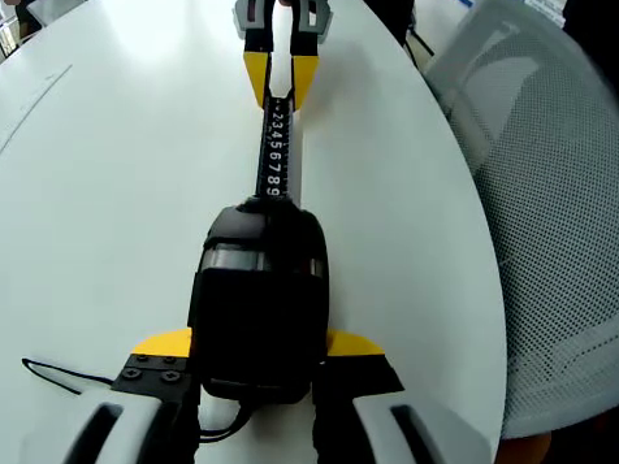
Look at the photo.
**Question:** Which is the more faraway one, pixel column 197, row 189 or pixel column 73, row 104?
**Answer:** Pixel column 73, row 104 sits farther back.

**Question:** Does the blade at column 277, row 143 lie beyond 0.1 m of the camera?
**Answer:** Yes.

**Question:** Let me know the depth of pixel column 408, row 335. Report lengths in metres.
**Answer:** Close to 0.163 m.

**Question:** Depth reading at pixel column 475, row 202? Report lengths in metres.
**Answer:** It's 0.223 m away.

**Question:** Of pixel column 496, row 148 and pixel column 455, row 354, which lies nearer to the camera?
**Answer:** Pixel column 455, row 354 is closer to the camera.

